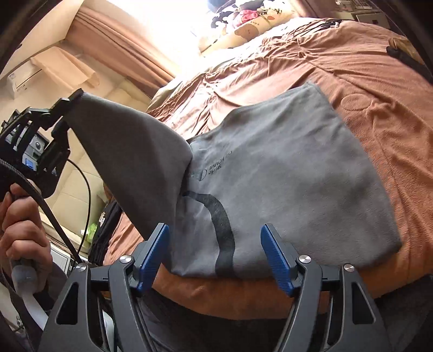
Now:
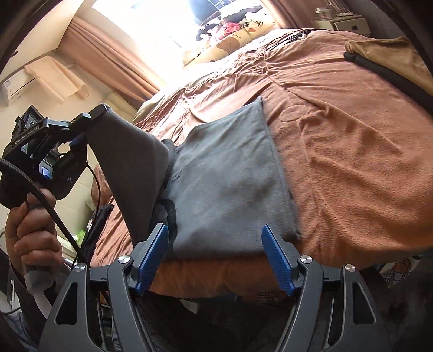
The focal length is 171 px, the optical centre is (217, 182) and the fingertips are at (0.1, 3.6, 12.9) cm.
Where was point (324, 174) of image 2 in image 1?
[405, 174]
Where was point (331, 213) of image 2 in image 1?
[419, 218]
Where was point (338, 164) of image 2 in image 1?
[416, 165]
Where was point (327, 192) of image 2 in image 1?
[410, 194]
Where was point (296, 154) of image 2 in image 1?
[373, 149]
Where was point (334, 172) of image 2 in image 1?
[415, 174]
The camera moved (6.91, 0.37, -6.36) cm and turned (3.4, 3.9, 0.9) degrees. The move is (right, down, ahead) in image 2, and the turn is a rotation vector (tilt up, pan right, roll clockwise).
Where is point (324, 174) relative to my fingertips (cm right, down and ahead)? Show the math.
Match in image 1: (405, 174)
Lens distortion: too large to triangulate
Depth ~ 16.7 cm
Right of the camera ~ 12.2 cm
Down from the camera ~ -0.9 cm
Offset = (right, down, depth) - fingertips = (12.2, -0.9, 16.7) - (0.1, 3.6, 12.9) = (12.1, -4.5, 3.8) cm
If I closed now, would that point be between the fingertips? no
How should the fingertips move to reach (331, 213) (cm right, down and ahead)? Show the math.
Match in image 1: (419, 218)
Lens distortion: too large to triangulate
Depth ~ 13.7 cm
Right of the camera ~ 11.1 cm
Down from the camera ~ 3.0 cm
Offset = (right, down, depth) - fingertips = (11.1, 3.0, 13.7) - (0.1, 3.6, 12.9) = (11.0, -0.6, 0.8) cm
If I closed now, would that point be between the fingertips? no
